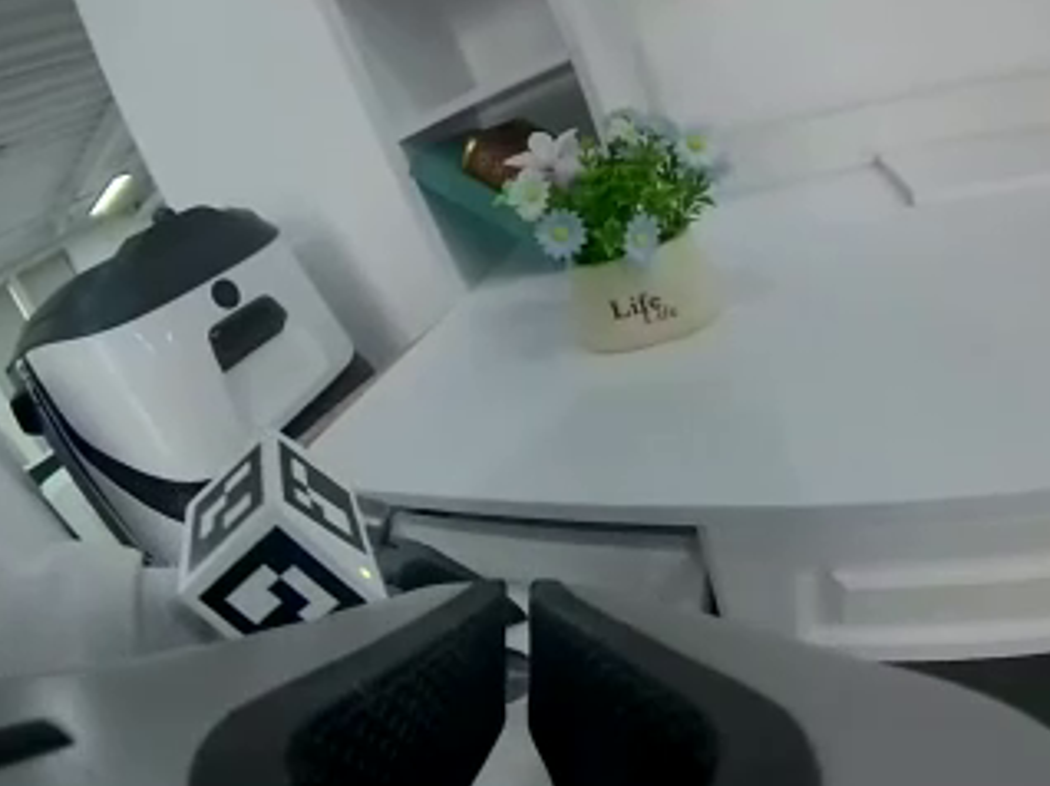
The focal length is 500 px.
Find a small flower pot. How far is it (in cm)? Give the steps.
Pixel: (629, 305)
Opposite edges: (574, 319), (710, 278)
Apparent size = √((710 - 574)² + (319 - 278)²) = 142 px
True size ≈ 11.5 cm
Distance from the camera = focal length × true size / apparent size = 500 × 11.5 / 142 = 40.5 cm
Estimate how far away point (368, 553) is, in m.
0.21
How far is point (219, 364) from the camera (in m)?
0.74
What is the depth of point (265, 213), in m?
1.13
